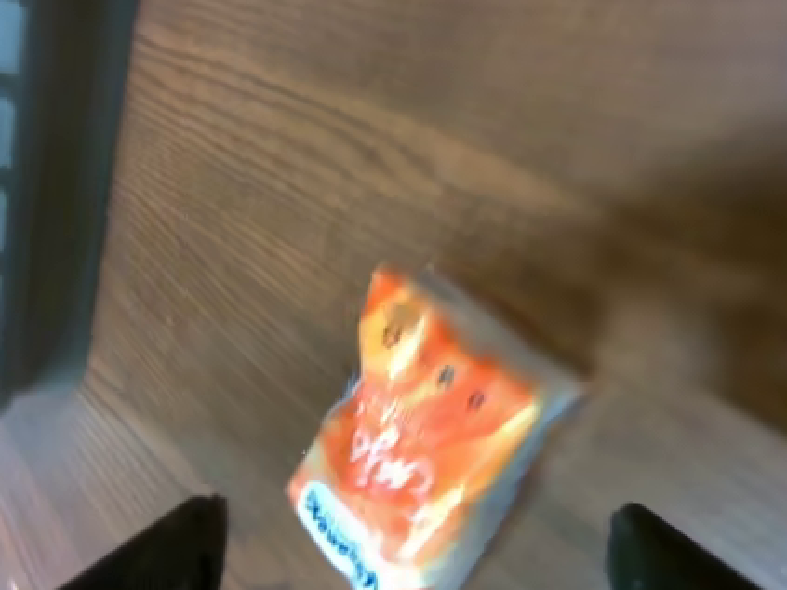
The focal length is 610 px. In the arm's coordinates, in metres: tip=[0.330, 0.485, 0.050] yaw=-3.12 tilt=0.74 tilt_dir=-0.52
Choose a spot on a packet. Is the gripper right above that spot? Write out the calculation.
Packet: pixel (425, 445)
Spot straight below the gripper: (578, 445)
Gap right in the image: about -0.022 m
Gap up in the image: about 0.002 m
Image right, in the arm's axes = (cos(yaw), sin(yaw)) = (cos(-3.12), sin(-3.12)) = (-1.000, -0.022)
Image up, in the arm's axes = (-sin(yaw), cos(yaw)) = (0.022, -1.000)
Move = gap right * image right + gap up * image up = -0.022 * (-1.000, -0.022) + 0.002 * (0.022, -1.000) = (0.022, -0.002) m
New position = tip + move = (0.330, 0.485) + (0.022, -0.002) = (0.352, 0.483) m
Distance to move = sqrt(0.022^2 + (-0.002)^2) = 0.022 m
Lined up (within 0.02 m)? 0.022 >= 0.02, so no
